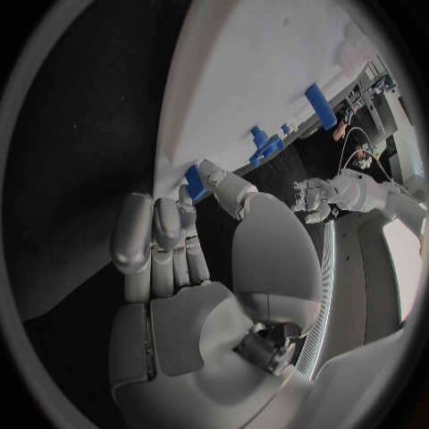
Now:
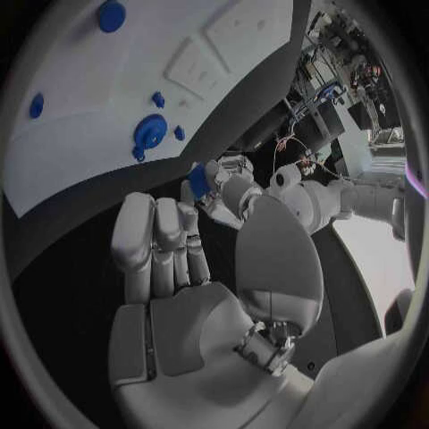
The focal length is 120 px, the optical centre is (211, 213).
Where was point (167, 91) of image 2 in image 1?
[288, 123]
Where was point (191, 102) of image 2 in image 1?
[293, 124]
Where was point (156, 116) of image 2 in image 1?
[277, 138]
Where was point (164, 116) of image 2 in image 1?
[277, 136]
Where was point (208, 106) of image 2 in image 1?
[299, 123]
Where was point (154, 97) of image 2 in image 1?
[282, 128]
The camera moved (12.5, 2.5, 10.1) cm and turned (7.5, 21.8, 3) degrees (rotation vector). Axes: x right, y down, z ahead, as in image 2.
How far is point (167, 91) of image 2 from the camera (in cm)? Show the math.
Same point in image 1: (288, 123)
Lens distortion: too large to triangulate
Estimated depth ≈ 13.3 cm
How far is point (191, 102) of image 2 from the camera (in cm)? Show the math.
Same point in image 1: (293, 124)
Lens distortion: too large to triangulate
Estimated depth ≈ 18.5 cm
